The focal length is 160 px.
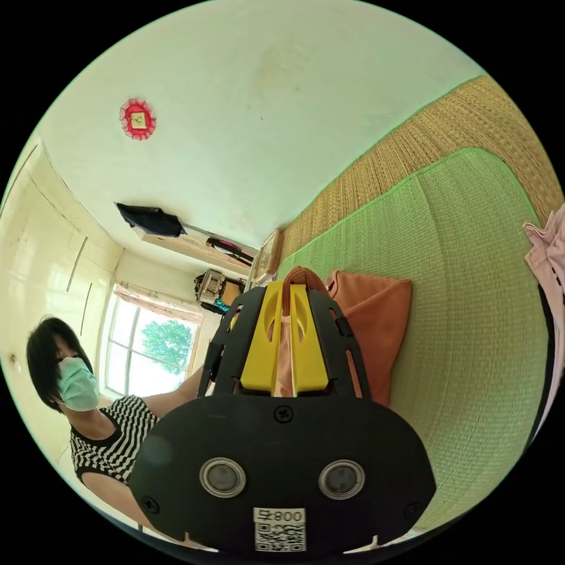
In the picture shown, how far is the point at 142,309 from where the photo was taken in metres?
2.680

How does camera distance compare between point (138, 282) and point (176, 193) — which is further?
point (138, 282)

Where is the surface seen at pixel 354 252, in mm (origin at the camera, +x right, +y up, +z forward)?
(195, 93, 435)

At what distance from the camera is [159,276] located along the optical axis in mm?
2693

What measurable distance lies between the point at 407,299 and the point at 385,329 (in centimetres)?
6.7

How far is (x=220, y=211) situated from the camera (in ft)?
3.470

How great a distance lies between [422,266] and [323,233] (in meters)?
0.431

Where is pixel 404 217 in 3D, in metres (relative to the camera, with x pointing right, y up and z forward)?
(0.270, 0.154, 0.297)

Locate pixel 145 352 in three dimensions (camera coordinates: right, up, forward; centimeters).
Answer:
(-299.2, -143.1, 259.7)

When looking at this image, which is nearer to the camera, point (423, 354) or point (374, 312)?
point (423, 354)

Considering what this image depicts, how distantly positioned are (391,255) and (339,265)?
181mm

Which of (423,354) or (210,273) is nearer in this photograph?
(423,354)

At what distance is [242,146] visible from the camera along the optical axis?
55.9 cm

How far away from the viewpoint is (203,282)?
2.431 metres

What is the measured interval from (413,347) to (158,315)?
3870 mm

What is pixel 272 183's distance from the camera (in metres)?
0.760

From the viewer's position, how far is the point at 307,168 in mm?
625

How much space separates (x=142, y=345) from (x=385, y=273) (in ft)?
13.696

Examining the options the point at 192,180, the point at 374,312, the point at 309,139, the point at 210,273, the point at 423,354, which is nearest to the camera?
the point at 423,354

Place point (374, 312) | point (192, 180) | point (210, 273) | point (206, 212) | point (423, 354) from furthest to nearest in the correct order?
point (210, 273) → point (206, 212) → point (192, 180) → point (374, 312) → point (423, 354)

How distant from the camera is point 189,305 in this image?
112.90 inches

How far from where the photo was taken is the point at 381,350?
25.0 cm

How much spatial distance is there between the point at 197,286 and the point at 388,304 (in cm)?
289.1
